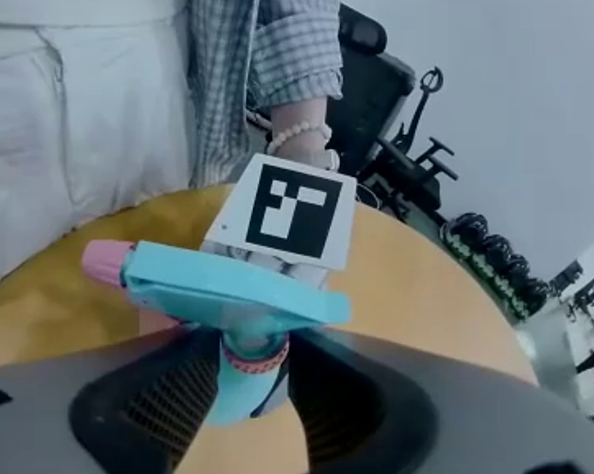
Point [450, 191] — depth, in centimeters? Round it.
242 cm
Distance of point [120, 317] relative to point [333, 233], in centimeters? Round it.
21 cm
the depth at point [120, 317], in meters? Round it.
0.19 m
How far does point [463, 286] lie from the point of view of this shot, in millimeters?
566 mm
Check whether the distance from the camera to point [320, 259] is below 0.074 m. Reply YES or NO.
NO
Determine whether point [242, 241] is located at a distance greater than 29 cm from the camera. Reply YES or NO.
NO
